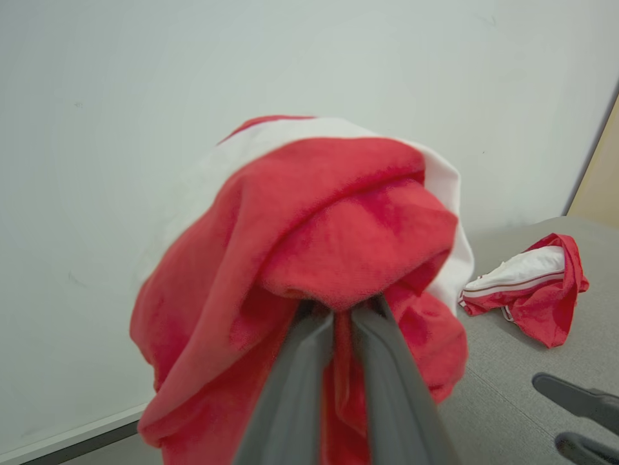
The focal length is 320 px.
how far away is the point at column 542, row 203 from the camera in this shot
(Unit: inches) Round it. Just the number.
50

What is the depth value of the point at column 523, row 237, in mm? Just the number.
798

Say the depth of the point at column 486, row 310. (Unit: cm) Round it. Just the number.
50

